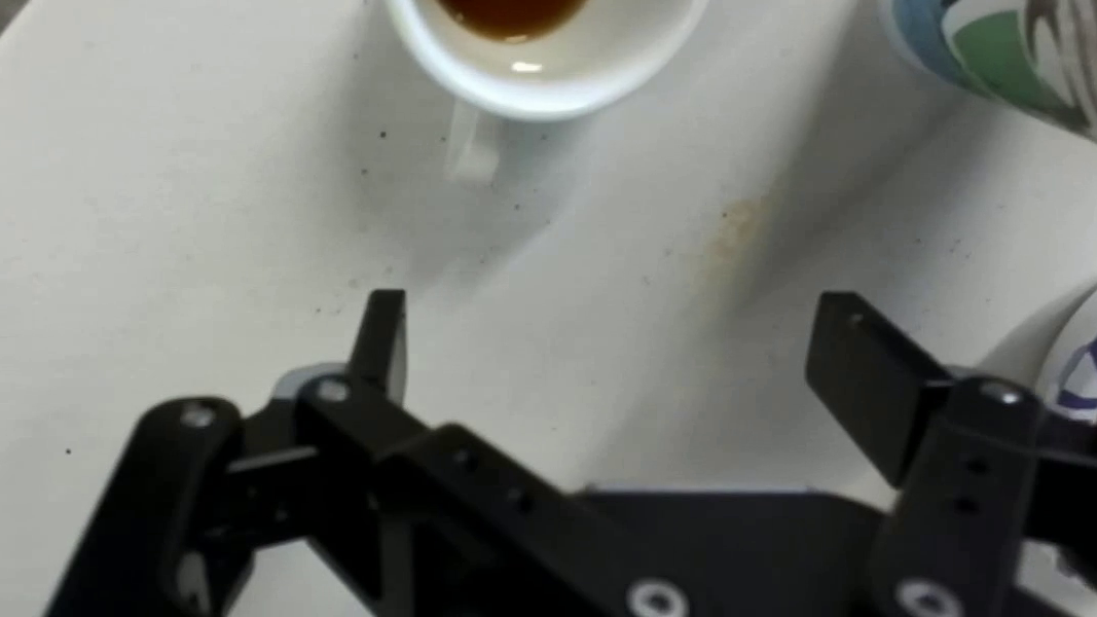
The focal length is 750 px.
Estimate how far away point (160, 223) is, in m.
0.193
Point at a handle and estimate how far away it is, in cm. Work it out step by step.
Location: (462, 157)
Opposite edges: (448, 140), (500, 147)
Size in pixels = √((500 - 448)² + (147 - 140)²) = 52 px
Actual size ≈ 1.4 cm
Distance = focal length · actual size / size in pixels = 750 · 1.4 / 52 = 20.2 cm
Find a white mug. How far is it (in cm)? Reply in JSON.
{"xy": [553, 78], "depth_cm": 15.7}
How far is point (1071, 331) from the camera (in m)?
0.240
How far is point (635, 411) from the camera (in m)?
0.238
